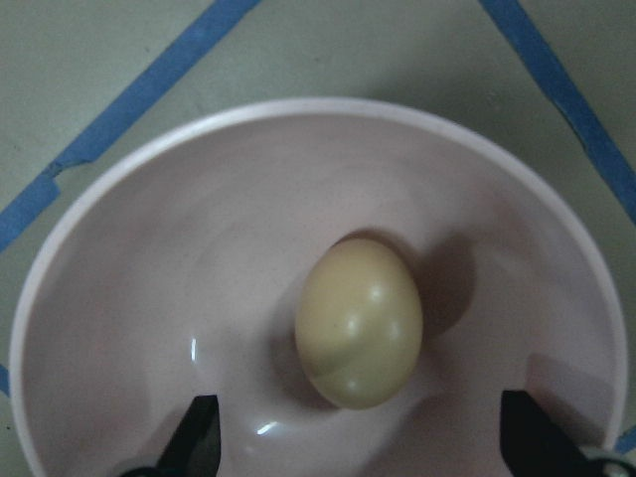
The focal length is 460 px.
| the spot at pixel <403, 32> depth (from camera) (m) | 0.155 |
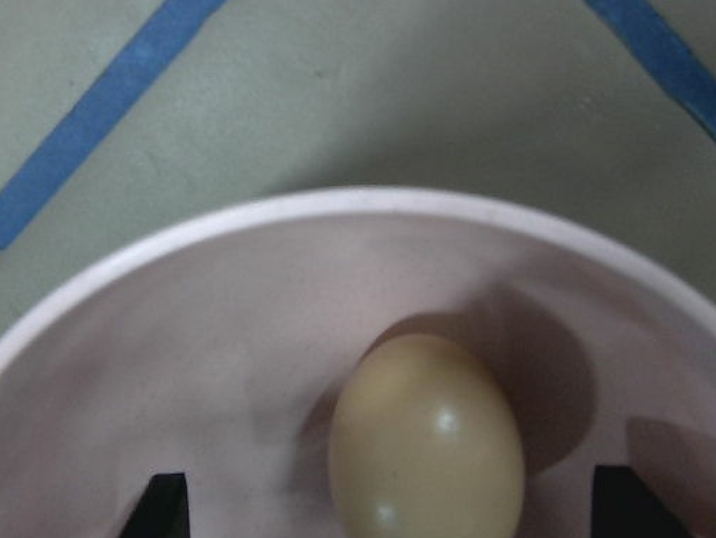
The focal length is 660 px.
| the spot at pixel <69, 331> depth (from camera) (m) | 0.114 |
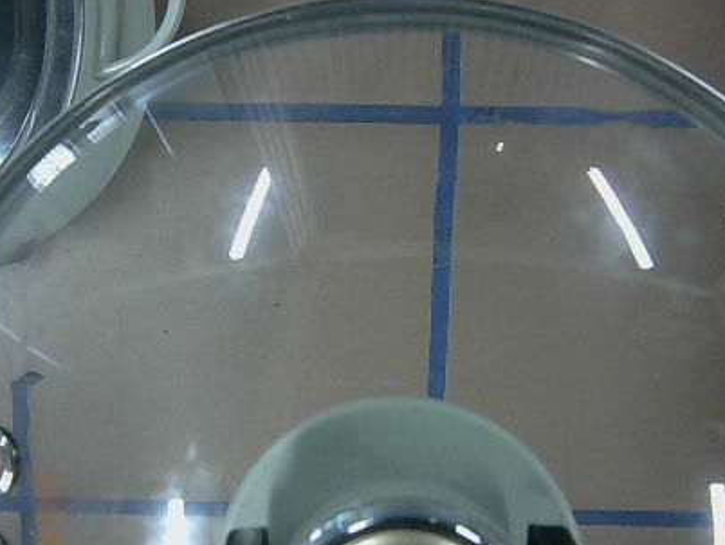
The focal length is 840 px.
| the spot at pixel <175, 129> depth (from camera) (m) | 0.410 |
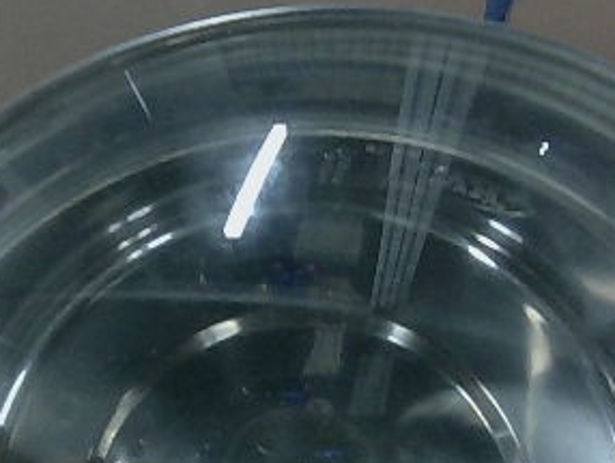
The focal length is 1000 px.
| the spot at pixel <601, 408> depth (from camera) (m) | 0.265 |
